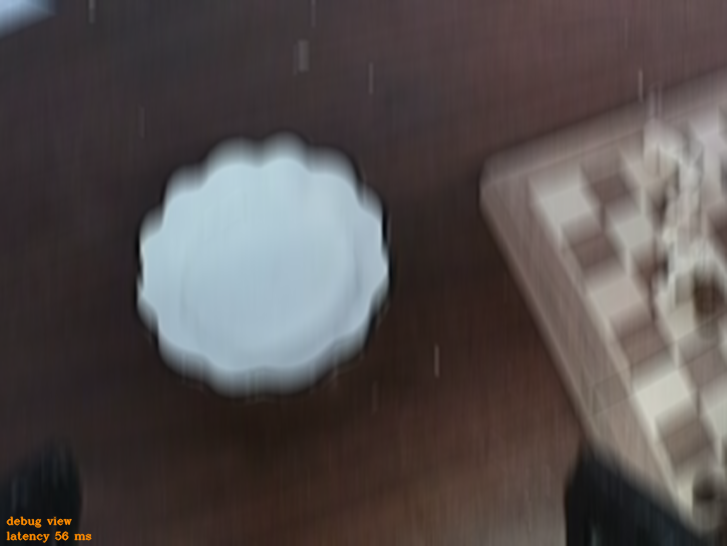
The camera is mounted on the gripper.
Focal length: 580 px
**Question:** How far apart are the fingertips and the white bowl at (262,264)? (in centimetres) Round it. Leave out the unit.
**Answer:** 24

